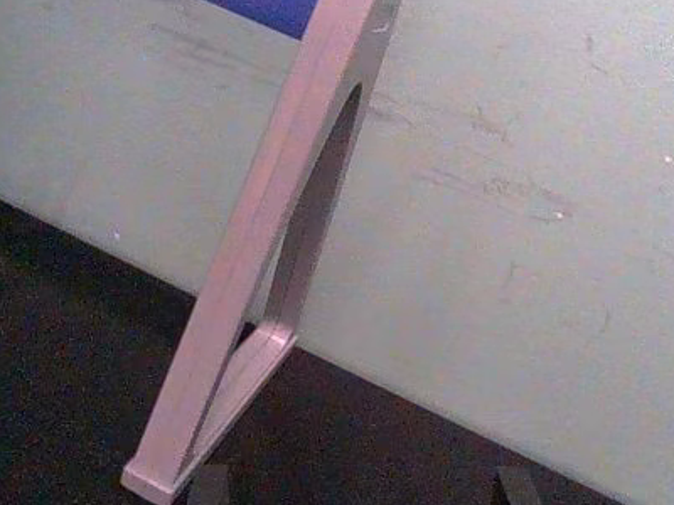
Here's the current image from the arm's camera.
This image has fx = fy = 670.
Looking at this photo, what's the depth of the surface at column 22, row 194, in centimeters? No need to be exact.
48 cm.
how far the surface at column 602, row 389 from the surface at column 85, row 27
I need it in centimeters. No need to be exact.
40 cm.
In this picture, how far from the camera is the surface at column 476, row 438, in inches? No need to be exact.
17 in.
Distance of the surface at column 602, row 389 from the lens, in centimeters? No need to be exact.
41 cm.
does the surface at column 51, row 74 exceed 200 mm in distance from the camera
Yep.
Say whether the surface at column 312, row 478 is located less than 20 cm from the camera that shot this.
Nope.
